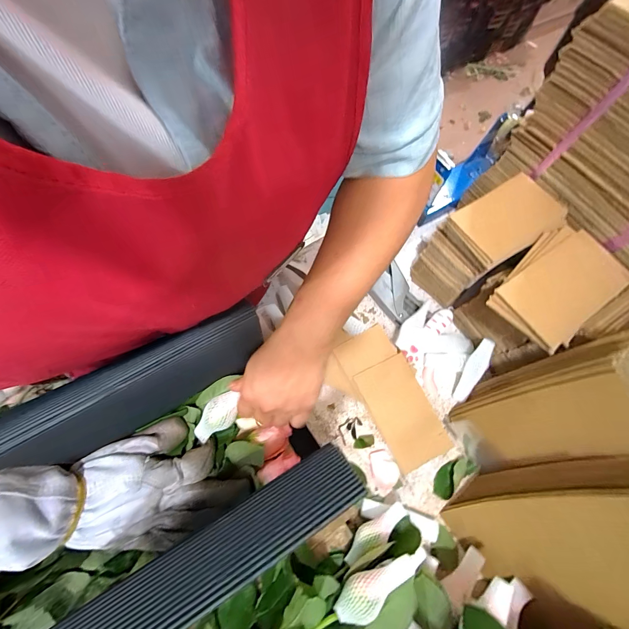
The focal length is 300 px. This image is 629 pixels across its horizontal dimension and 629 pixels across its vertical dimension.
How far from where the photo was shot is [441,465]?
40.0 cm

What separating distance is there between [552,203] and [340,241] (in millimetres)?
321

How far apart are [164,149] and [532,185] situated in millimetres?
477

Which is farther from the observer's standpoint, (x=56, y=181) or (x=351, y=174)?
(x=351, y=174)

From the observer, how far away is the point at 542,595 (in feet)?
1.017

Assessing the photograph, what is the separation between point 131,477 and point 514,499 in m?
0.385

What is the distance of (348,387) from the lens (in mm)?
418

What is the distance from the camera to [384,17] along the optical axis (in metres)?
0.167

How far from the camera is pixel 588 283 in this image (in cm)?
35.4

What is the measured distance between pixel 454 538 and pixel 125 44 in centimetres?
50.7

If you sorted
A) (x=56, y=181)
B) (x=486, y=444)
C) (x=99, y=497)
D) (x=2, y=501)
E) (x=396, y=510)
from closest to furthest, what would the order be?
(x=56, y=181)
(x=2, y=501)
(x=99, y=497)
(x=396, y=510)
(x=486, y=444)

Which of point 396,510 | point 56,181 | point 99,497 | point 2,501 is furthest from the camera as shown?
point 396,510

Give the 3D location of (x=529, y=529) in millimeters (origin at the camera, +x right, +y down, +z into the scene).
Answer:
(217, 217, 307)

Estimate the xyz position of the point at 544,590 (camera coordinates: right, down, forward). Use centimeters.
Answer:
(23.3, 27.9, 30.8)

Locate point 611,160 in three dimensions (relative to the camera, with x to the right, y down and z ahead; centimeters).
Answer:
(33.7, -17.5, 34.5)

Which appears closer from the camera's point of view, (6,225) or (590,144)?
(6,225)

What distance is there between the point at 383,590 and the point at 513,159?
53.8 centimetres

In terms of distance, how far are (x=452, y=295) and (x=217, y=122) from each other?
404 mm

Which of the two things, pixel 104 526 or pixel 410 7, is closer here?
pixel 410 7

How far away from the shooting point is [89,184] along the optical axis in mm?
102

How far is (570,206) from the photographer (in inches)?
15.52

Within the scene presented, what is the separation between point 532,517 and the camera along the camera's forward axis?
0.301m

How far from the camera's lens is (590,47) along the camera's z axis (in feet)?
1.033
